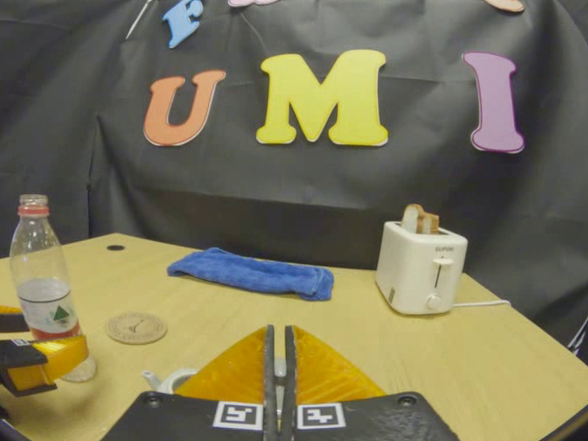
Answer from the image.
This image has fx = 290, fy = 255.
So is point (252, 227) further from the camera than 110 centimetres, would you say? Reply YES or NO.
Answer:
NO
So is point (388, 299) further from the camera than 100 centimetres, would you say? Reply YES or NO.
Answer:
NO
So is point (314, 344) further from the camera than 20 centimetres, would you say? Reply YES or NO.
Answer:
NO
So is point (469, 259) further from the camera than 40 centimetres, would you say? Reply YES or NO.
Answer:
YES
So is point (512, 142) further from the camera than 34 centimetres, would you say? Reply YES or NO.
Answer:
YES
So is point (186, 299) further from the camera than 70 centimetres, would you say? Reply YES or NO.
Answer:
NO
the depth at point (486, 325) in centimetres? Roughly is fine. Spell it out.
Answer:
thirty-seven centimetres
How distant is point (469, 259) from point (314, 344) in centimetres? Roughly is fine. Spell it out.
Answer:
sixty-six centimetres
